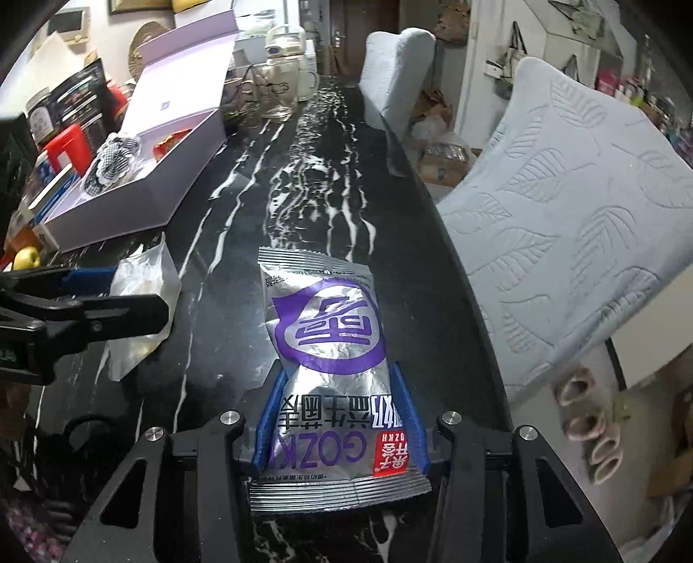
Could you work out the distance between the surface at [190, 387] and the surface at [314, 441] (cm)? Just the number.
Answer: 9.5
I want the one farther from the camera, the surface at [319, 197] or the surface at [211, 388].
Answer: surface at [319, 197]
From where the camera sits, does the surface at [190, 387] lie nearer than the surface at [478, 182]? Answer yes or no.
Answer: yes
I want to know how far the surface at [182, 229] is from the camera. Give it in cm. Just the number.
Answer: 21.5
Tell which is farther away: the surface at [314, 441] or the surface at [202, 236].
Answer: surface at [202, 236]
